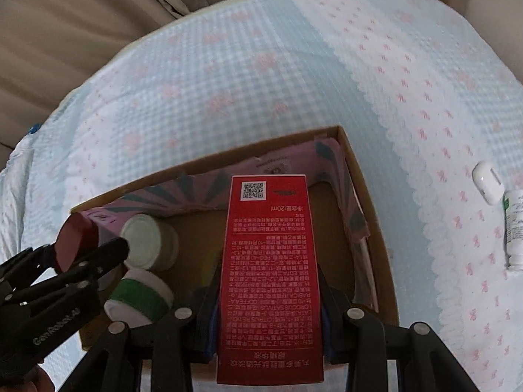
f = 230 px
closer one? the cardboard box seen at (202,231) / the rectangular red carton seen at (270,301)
The rectangular red carton.

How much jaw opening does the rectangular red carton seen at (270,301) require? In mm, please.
Around 40 mm.

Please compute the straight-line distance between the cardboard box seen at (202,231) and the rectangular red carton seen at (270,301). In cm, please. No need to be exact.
Around 18 cm.

